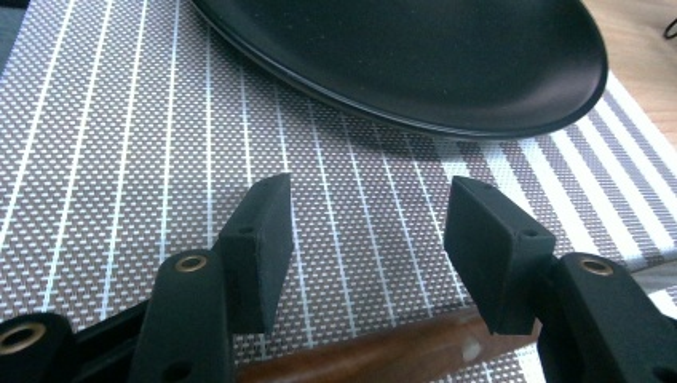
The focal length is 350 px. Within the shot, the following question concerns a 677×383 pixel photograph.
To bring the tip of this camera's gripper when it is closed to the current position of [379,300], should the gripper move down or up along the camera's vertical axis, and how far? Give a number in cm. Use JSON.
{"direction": "down", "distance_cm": 2.6}

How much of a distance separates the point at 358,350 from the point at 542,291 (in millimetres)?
41

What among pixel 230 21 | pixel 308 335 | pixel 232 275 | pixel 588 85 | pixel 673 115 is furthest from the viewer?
pixel 673 115

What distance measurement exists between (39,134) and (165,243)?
0.177ft

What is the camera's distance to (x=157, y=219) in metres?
0.10

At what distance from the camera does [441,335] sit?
0.08 meters

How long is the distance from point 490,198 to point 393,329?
0.04 m

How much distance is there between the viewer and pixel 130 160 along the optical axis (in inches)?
4.25

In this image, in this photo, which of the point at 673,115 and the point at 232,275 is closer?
the point at 232,275

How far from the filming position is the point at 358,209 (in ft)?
0.39

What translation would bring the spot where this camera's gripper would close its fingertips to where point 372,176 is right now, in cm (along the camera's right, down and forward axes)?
(0.3, -1.2, 1.5)

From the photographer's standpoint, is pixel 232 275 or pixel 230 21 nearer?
pixel 232 275

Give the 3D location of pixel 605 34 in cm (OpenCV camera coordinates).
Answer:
(19.2, -11.2, 24.4)

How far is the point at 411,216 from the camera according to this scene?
0.12 m

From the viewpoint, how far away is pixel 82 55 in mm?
124

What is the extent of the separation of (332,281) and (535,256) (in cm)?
5.5

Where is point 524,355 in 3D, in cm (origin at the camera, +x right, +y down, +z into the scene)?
(5.1, 4.5, 9.3)

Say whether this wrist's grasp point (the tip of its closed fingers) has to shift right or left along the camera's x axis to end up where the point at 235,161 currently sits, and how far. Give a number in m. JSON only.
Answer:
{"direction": "left", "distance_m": 0.045}

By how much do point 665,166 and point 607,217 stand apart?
0.213 feet

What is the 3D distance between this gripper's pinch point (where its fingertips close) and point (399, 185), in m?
0.02

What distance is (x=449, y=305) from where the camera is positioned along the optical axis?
10.9 centimetres

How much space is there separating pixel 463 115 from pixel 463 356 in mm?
79

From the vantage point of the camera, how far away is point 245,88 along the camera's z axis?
13.4cm

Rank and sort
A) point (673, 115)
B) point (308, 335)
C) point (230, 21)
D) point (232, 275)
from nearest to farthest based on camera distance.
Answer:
point (232, 275), point (308, 335), point (230, 21), point (673, 115)

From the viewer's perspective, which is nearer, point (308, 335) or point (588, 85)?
point (308, 335)

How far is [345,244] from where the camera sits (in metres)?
0.11

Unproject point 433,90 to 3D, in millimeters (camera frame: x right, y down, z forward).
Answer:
(41, -43, 146)
